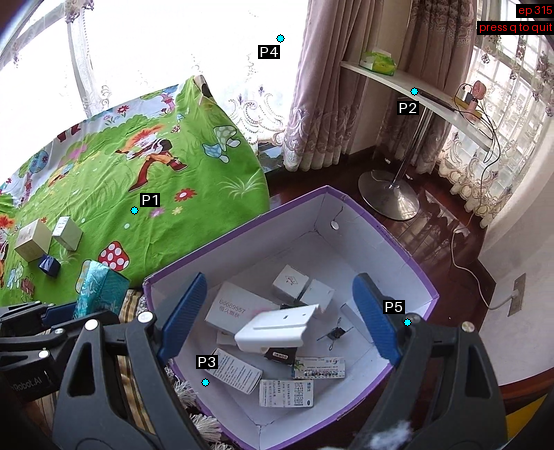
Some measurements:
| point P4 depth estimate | 660 mm |
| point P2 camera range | 566 mm |
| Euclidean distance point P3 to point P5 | 251 mm |
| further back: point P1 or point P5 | point P1 |
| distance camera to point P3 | 190 mm |
